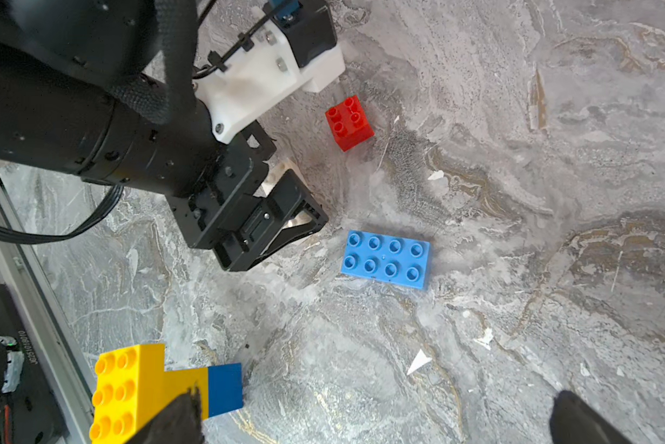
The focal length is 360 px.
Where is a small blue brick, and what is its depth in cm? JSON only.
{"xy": [385, 258], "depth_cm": 27.2}
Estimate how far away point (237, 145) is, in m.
0.208
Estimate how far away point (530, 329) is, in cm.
24.8
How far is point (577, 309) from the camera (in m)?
0.243
